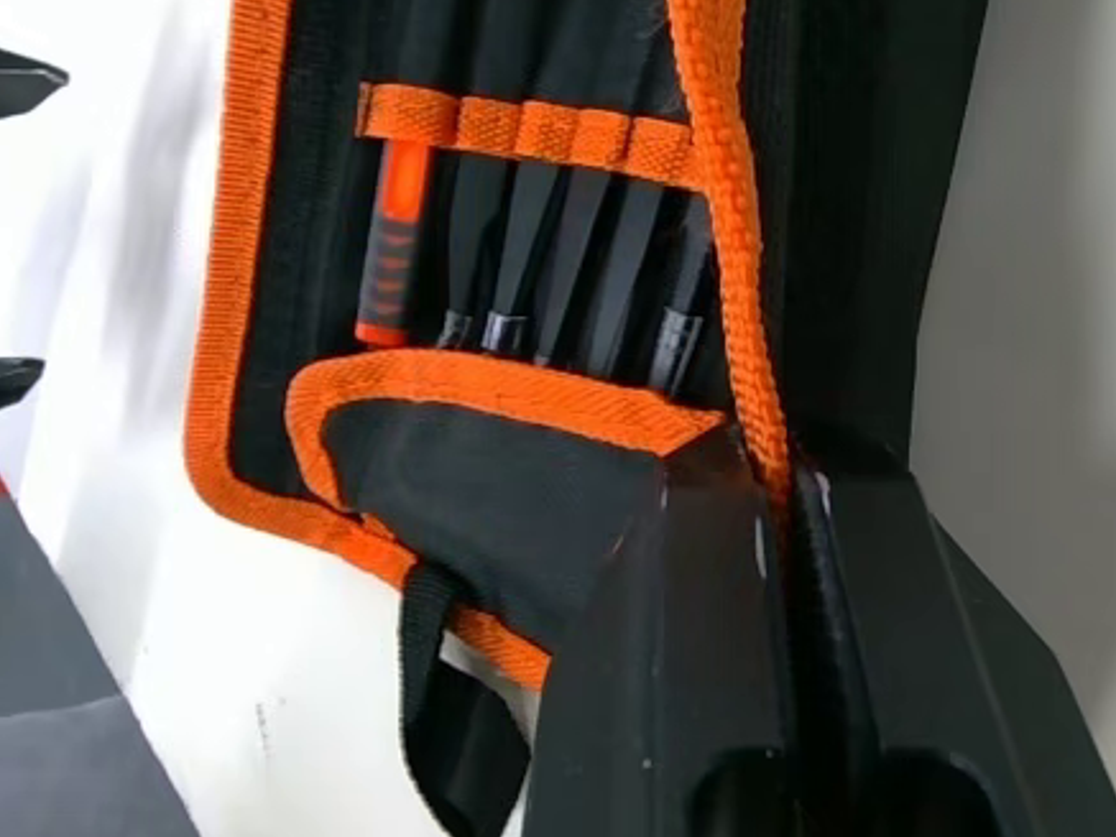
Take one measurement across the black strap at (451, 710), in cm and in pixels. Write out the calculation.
Real size ≈ 1.6 cm
Edges: (402, 730), (494, 694)
Size in pixels = √((494 - 402)² + (730 - 694)²) = 99 px
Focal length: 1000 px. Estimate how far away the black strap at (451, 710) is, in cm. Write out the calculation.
Depth = focal length × real size / size in pixels = 1000 × 1.6 / 99 = 16.2 cm
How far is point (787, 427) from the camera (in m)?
0.092
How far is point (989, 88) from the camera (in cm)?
12.2
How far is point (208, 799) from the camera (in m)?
0.268
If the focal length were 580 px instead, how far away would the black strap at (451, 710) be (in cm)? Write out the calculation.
Depth = focal length × real size / size in pixels = 580 × 1.6 / 99 = 9.4 cm
